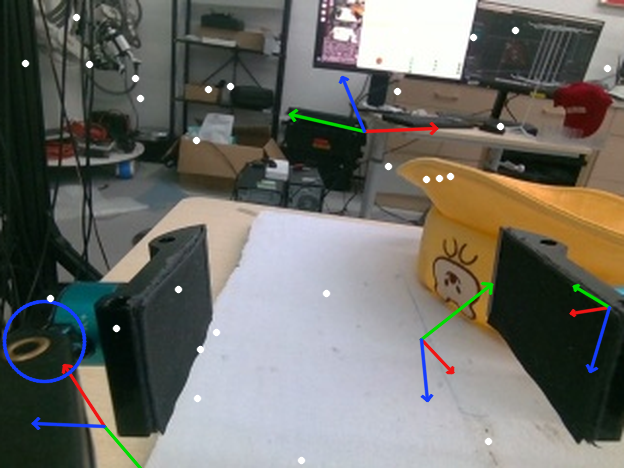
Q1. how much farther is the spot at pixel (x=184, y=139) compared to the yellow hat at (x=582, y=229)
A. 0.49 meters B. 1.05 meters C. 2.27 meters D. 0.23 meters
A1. C

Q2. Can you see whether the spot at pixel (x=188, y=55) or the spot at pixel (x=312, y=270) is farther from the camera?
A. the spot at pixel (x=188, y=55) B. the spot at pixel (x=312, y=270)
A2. A

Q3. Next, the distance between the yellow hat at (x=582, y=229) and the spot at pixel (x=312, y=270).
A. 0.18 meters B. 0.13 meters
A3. A

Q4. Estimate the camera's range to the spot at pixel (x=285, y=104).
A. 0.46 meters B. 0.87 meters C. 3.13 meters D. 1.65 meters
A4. C

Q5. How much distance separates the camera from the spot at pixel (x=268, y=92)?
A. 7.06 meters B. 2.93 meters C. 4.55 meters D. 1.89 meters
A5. B

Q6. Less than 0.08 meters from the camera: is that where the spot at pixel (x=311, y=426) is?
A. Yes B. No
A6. B

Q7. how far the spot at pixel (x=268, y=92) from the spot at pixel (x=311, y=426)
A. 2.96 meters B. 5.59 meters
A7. A

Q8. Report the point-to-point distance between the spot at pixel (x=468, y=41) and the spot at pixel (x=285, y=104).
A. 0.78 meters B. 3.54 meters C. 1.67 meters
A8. C

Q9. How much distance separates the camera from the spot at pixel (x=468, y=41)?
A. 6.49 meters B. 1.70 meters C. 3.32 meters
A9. B

